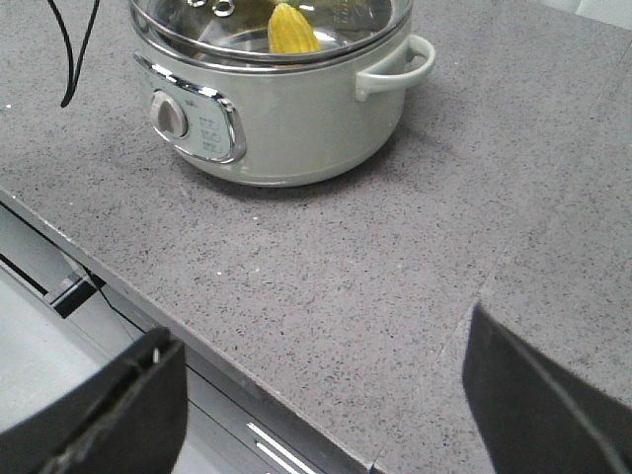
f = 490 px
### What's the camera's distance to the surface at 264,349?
35.2cm

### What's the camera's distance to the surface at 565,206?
43.6cm

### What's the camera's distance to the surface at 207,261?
40.3cm

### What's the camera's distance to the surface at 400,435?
31.4cm

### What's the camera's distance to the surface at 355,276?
39.1cm

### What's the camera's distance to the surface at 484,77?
56.3cm

